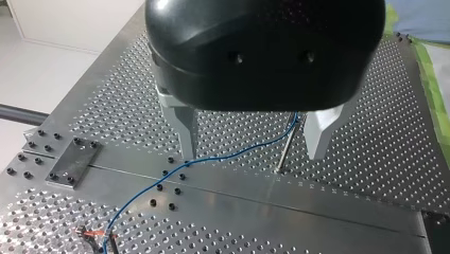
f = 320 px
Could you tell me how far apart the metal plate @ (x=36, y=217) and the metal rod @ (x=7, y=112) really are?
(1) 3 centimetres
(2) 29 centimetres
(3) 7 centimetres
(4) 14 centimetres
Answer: (2)
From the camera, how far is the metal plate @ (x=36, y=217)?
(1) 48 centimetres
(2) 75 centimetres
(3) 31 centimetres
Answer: (1)
